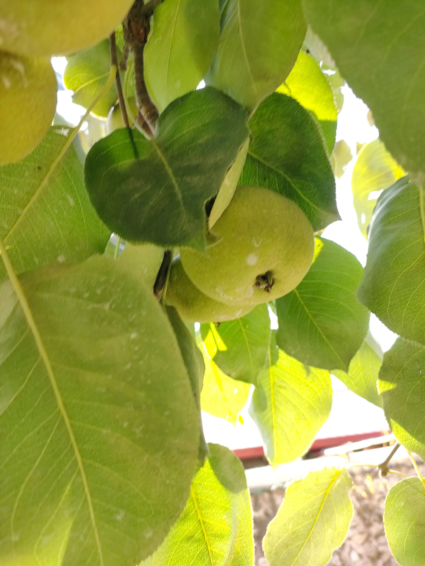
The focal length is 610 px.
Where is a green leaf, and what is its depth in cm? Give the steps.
Pixel: (166, 170)
Endpoints: (109, 225), (238, 105)
Size in pixels = √((238 - 109)² + (225 - 105)²) = 176 px
True size ≈ 6.9 cm
Depth = focal length · true size / size in pixels = 610 · 6.9 / 176 = 23.9 cm
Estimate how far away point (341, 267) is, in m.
0.382
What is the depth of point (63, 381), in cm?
23.7
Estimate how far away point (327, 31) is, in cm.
19.5
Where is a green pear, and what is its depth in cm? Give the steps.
Pixel: (254, 249)
Endpoints: (200, 290), (302, 212)
Size in pixels = √((302 - 200)² + (290 - 212)²) = 128 px
True size ≈ 5.5 cm
Depth = focal length · true size / size in pixels = 610 · 5.5 / 128 = 26.2 cm
